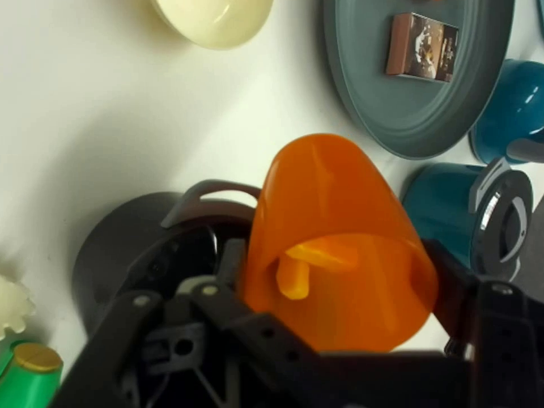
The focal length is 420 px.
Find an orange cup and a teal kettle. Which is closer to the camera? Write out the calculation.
Orange cup: pixel (340, 275), depth ≈ 18.6 cm
Teal kettle: pixel (526, 128), depth ≈ 44.2 cm
Depths: 18.6 < 44.2
Closer to the camera: orange cup
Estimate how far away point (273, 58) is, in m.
0.30
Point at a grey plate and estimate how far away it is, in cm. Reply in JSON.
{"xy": [418, 114], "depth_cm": 39.4}
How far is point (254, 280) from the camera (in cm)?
14.6
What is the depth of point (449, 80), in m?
0.39
